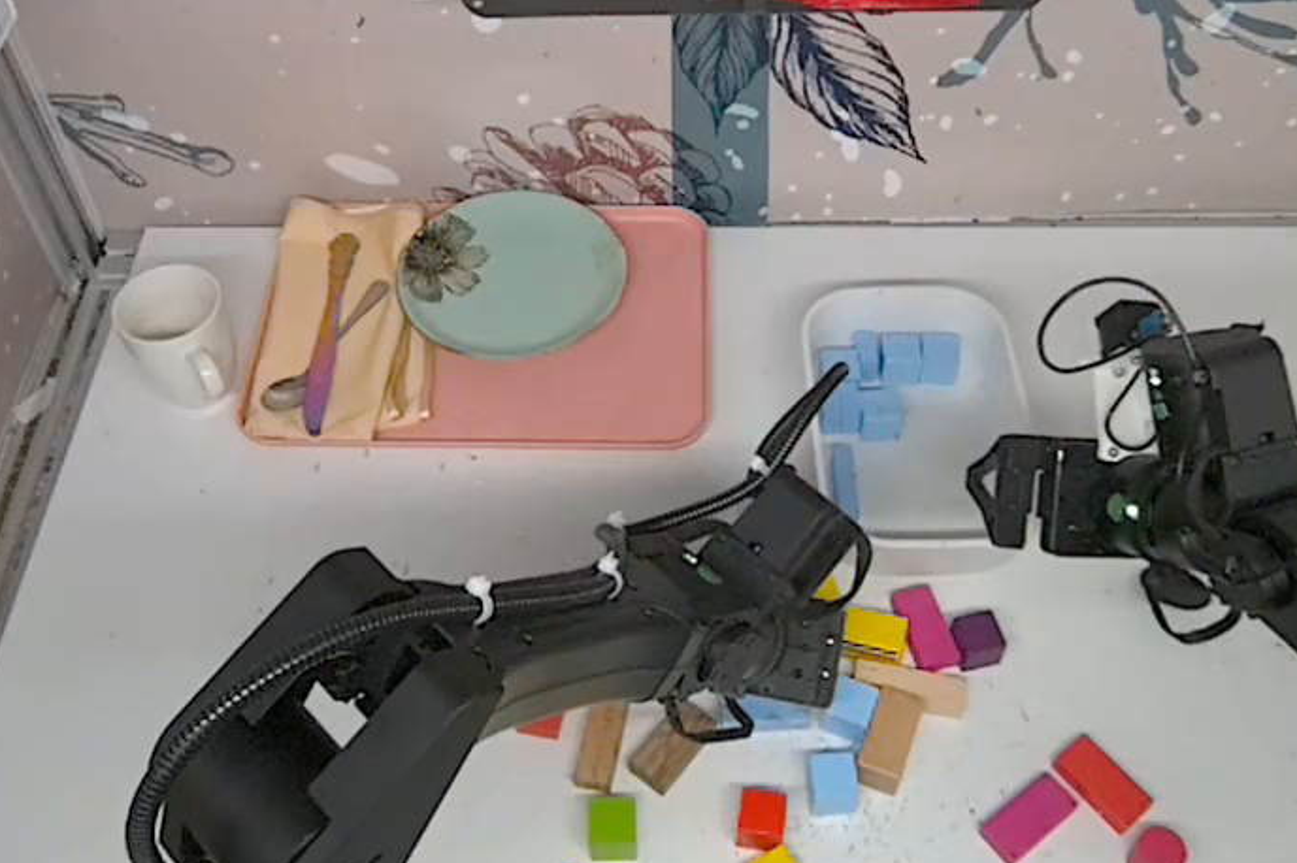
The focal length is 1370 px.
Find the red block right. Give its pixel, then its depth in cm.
(1124, 805), 88.8 cm
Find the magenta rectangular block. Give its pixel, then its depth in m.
(1024, 824), 0.885 m
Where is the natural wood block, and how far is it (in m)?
(894, 733), 0.911 m
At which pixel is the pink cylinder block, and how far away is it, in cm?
(1156, 854), 85.9 cm
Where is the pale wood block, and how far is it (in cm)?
(937, 692), 93.6 cm
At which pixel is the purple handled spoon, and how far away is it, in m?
(317, 390), 1.106 m
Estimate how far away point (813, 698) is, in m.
0.85
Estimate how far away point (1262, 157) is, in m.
1.22
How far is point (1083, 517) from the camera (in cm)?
77.2
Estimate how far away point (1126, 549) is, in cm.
75.6
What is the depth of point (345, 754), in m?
0.53
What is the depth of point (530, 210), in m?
1.22
